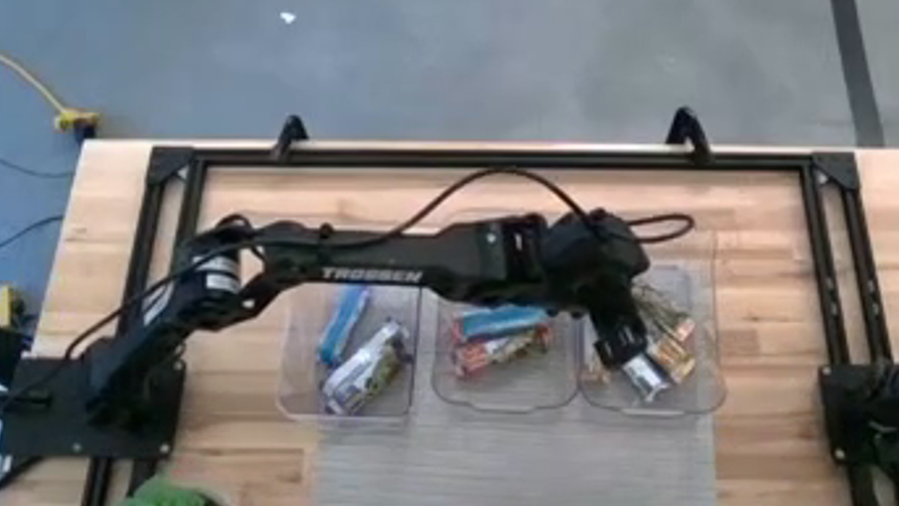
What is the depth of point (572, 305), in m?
0.872
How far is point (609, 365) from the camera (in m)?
0.882
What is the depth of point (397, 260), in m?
0.753
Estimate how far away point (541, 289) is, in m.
0.787
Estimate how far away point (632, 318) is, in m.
0.876
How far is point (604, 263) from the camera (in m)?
0.777
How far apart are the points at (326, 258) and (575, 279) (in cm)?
23.6
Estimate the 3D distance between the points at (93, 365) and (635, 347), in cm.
59.0
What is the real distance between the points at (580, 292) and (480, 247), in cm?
13.8
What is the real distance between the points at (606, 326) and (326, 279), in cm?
31.3
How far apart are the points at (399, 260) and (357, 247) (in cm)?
3.9
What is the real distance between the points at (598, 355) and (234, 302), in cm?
38.2
